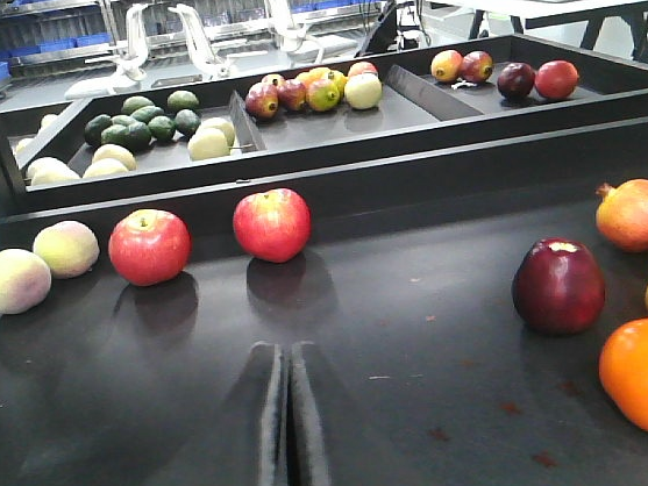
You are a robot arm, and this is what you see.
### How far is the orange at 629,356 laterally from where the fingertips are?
About 25.4 centimetres right, I think.

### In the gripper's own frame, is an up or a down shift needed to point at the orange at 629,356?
You'd move down.

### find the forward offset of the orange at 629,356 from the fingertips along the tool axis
Still 25.8 centimetres.

